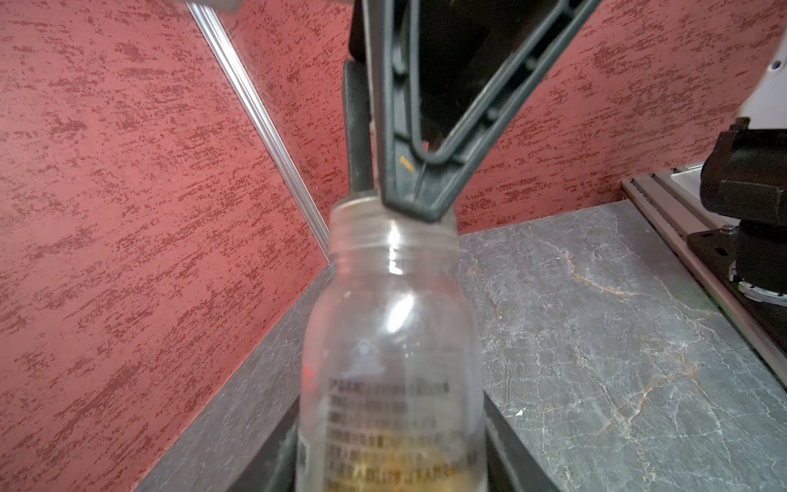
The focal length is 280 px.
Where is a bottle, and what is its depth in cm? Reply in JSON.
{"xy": [392, 381], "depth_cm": 5.9}
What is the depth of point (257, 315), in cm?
63.8
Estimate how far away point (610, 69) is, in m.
0.46
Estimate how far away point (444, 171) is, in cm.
6.8
